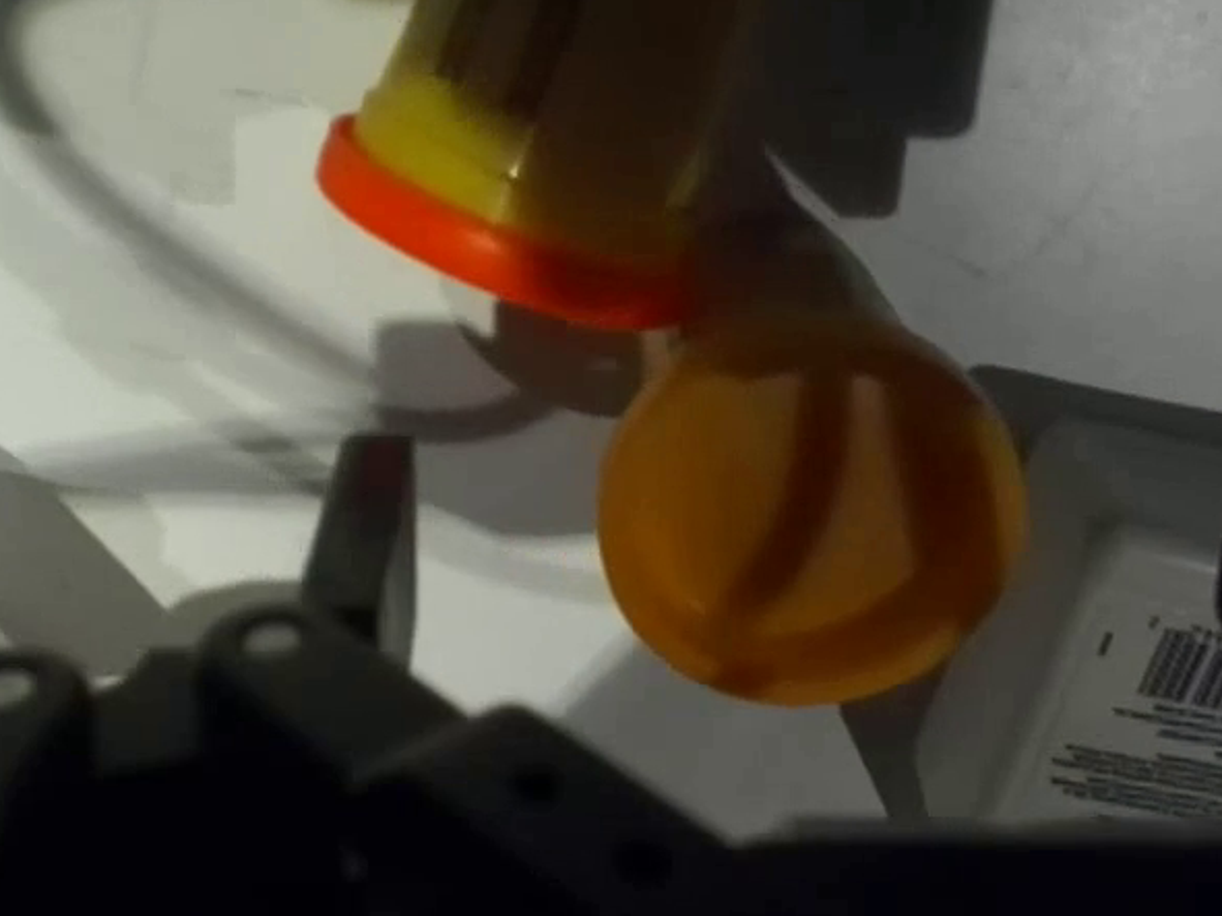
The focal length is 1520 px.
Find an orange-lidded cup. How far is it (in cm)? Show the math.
Location: (809, 509)
Endpoints: (598, 505), (1024, 505)
Apparent span = 1024 − 598 = 426 px
Real span ≈ 5.3 cm
Depth = focal length × real span ÷ apparent span = 1520 × 5.3 ÷ 426 = 18.9 cm
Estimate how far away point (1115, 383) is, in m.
0.238
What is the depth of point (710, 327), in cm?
18.8
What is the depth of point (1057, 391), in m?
0.238
